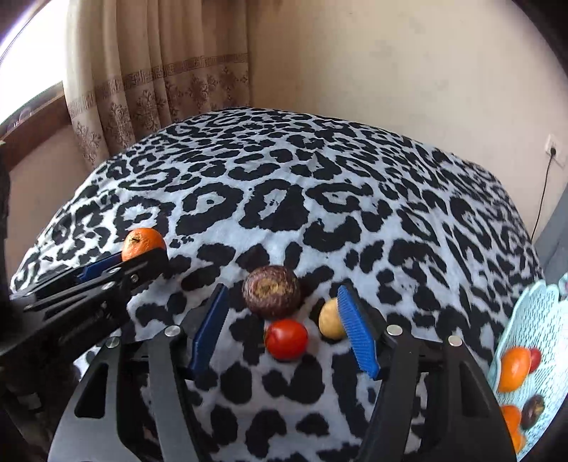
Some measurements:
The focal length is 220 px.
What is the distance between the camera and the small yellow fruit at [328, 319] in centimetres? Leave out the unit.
13.0
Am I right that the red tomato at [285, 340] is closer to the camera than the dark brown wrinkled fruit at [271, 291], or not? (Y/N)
Y
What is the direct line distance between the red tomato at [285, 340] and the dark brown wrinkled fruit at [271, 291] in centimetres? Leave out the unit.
3.4
